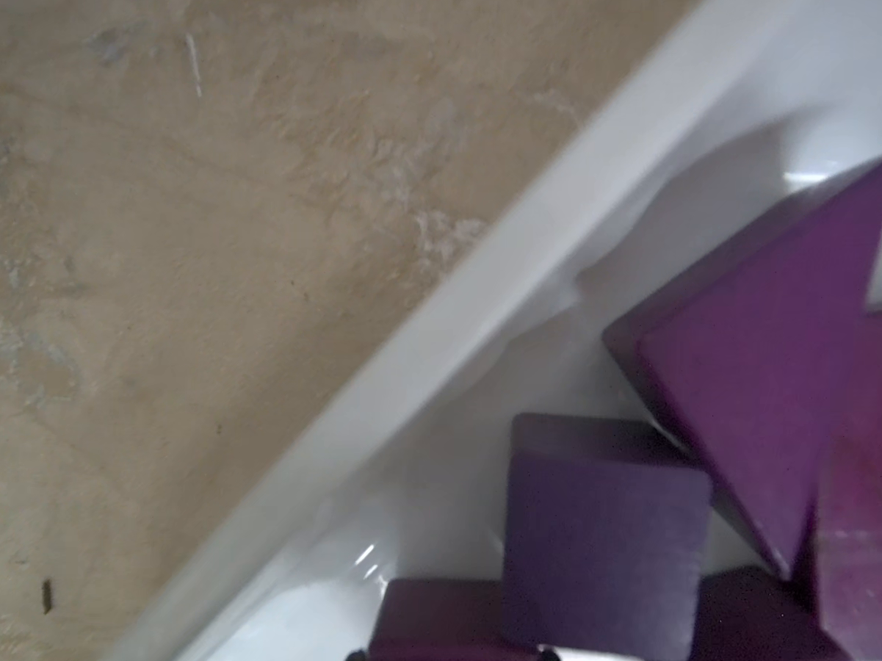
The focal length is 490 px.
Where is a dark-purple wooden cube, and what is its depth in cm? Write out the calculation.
Location: (606, 493)
Endpoints: (506, 530), (701, 546)
Apparent size = sqrt((701 - 506)**2 + (546 - 530)**2) = 196 px
Actual size ~ 2.8 cm
Depth = focal length * actual size / apparent size = 490 * 2.8 / 196 = 7.0 cm
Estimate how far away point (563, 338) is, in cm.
10.0
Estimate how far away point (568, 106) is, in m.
0.095
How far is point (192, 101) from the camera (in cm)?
10.5
